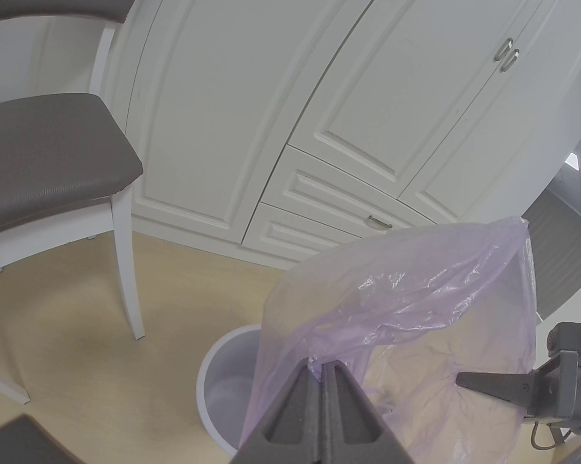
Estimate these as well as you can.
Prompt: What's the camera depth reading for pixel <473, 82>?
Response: 16.1 inches

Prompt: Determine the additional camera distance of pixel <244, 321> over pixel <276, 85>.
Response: 6.5 inches

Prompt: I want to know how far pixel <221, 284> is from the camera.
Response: 26.5 inches

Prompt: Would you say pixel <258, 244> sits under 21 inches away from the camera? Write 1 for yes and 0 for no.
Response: 0

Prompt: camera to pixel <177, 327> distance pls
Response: 19.8 inches

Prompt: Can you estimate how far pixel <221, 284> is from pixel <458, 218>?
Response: 37.1 inches

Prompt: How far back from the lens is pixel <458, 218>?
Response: 28.8 inches

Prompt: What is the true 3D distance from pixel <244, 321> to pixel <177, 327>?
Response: 7.6 inches

